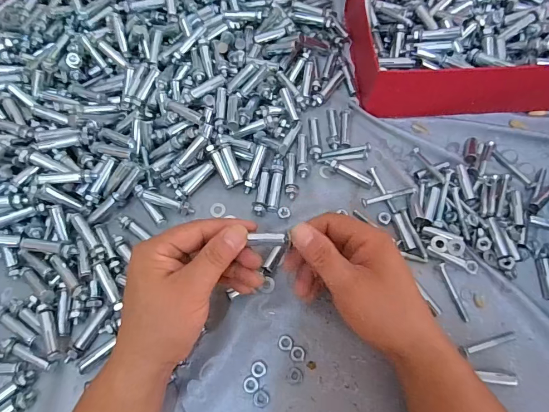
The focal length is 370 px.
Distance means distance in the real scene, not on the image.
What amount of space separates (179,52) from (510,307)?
1.455 feet

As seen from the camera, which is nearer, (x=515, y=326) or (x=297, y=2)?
(x=515, y=326)

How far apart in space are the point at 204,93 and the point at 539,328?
1.335ft

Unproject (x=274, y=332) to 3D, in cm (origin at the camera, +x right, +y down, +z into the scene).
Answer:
(0.0, 11.7, 34.4)

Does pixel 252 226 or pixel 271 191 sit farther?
pixel 271 191

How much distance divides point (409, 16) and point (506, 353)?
1.214 ft

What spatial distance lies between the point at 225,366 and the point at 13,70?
0.41 meters

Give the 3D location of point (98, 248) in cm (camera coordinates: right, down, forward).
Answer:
(-17.0, 4.1, 35.9)

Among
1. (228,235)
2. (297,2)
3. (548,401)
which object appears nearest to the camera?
(228,235)

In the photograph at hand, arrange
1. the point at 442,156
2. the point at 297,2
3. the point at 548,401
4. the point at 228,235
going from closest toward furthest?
the point at 228,235 < the point at 548,401 < the point at 442,156 < the point at 297,2

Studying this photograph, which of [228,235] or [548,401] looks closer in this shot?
[228,235]

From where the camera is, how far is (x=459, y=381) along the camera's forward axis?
0.26 metres

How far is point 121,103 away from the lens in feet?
1.45

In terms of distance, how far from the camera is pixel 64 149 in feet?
1.29

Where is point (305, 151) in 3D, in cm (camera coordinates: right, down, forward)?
(3.4, -6.0, 41.1)

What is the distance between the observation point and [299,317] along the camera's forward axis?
0.35 m

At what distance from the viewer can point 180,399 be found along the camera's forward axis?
0.32 m

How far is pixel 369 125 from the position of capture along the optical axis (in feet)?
1.42

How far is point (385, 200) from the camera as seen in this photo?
15.54 inches

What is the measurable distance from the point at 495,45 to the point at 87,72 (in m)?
0.47

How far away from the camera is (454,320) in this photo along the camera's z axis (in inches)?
13.70

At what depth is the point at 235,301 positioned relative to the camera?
35.4 centimetres

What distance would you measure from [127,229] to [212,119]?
0.479 feet
